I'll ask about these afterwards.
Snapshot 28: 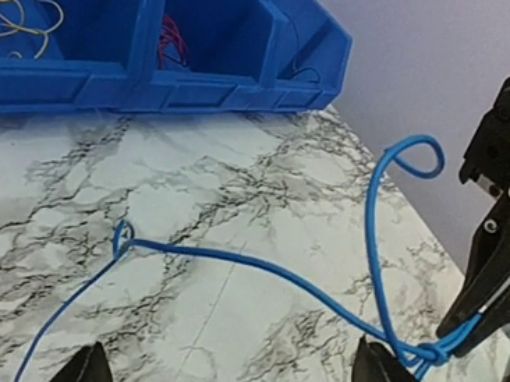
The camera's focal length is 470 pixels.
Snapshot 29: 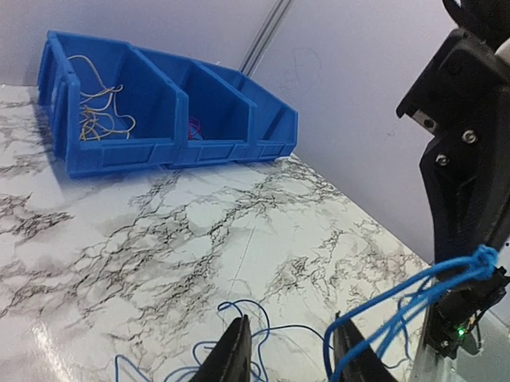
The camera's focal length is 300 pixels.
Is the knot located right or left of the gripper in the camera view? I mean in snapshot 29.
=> right
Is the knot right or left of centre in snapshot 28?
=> left
